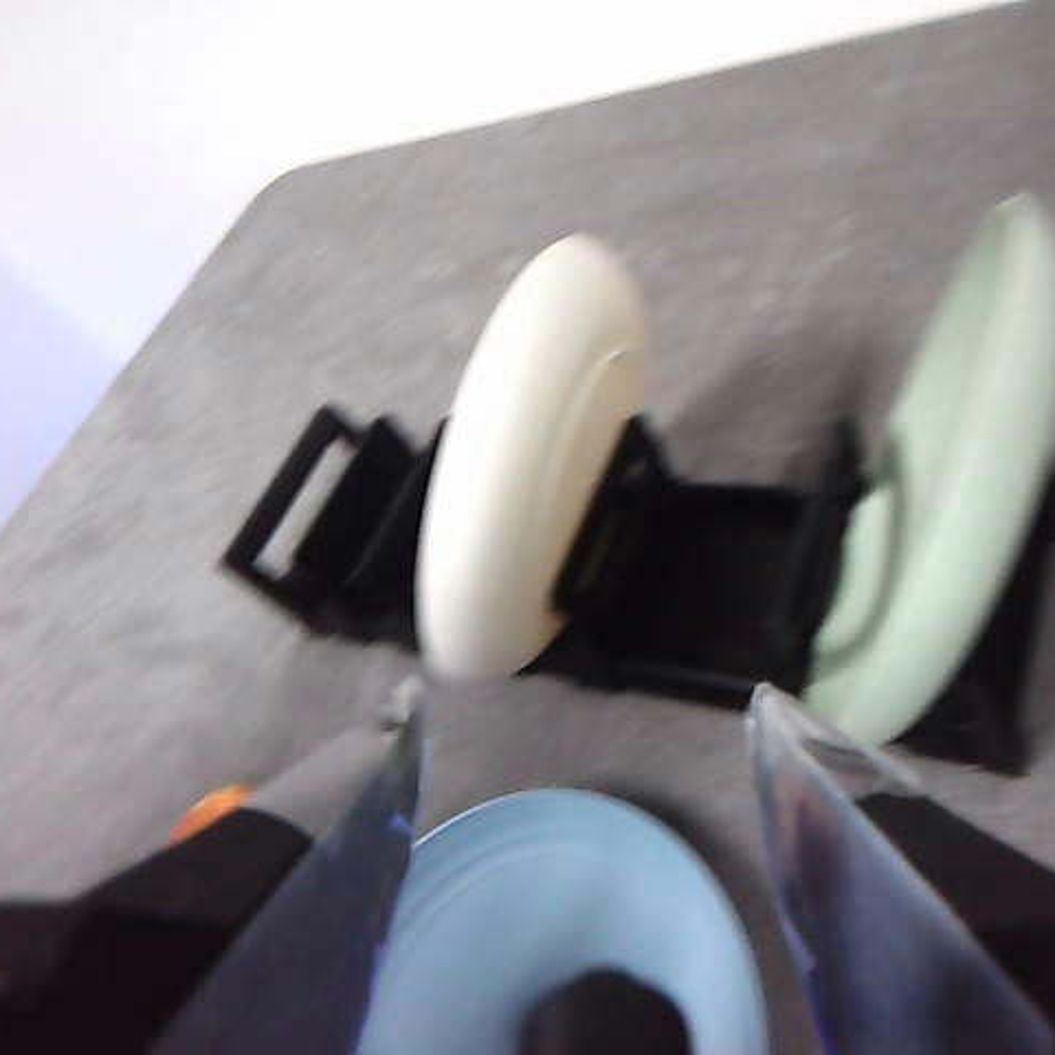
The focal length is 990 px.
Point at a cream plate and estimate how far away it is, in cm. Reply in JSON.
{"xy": [530, 484], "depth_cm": 35.0}
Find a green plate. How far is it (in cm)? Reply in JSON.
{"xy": [959, 460], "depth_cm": 24.3}
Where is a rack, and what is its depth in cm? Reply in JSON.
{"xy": [684, 574], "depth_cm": 48.0}
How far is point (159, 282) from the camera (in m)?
1.300
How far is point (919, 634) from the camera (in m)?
0.255
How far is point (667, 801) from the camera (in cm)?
42.1
